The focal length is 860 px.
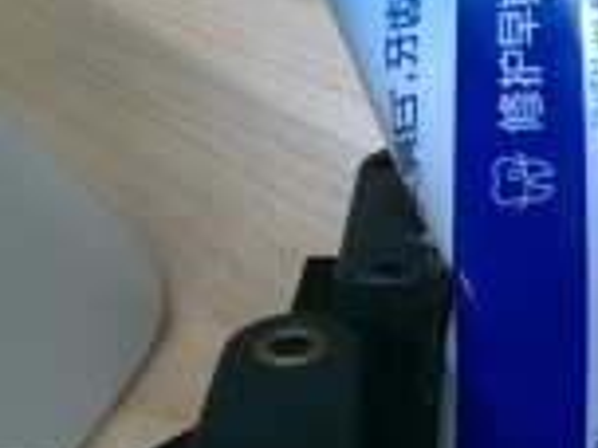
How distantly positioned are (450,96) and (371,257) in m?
0.018

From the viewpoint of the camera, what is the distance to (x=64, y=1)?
10.01 inches

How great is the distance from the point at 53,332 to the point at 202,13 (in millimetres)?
109

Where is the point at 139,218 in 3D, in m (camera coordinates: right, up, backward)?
(-0.038, 0.002, -0.221)

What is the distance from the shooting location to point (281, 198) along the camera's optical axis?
214 millimetres

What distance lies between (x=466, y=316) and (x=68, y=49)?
0.191m

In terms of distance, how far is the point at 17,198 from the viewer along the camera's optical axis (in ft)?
0.480

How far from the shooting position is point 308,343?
78 millimetres

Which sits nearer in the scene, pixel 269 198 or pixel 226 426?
pixel 226 426

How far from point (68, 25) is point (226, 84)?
53 millimetres

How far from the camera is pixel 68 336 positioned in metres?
0.172

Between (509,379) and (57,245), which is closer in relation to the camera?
(509,379)

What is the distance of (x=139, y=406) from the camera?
0.665 feet

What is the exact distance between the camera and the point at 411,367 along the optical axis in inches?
3.16

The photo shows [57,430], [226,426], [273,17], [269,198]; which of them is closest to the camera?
[226,426]

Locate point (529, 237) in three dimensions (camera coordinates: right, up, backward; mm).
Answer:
(22, -1, -81)

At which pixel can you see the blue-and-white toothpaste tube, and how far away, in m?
(529, 9), 0.080 m

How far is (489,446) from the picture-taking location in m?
0.082
